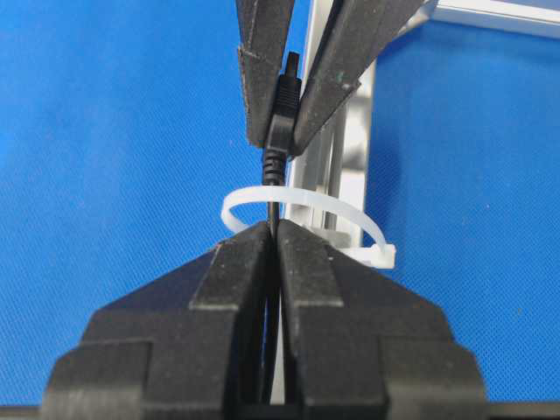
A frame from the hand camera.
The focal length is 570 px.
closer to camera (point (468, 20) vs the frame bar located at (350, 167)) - the frame bar located at (350, 167)
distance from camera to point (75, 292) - 221 mm
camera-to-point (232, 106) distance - 259 mm
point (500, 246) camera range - 237 mm
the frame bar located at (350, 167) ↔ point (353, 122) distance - 21 mm
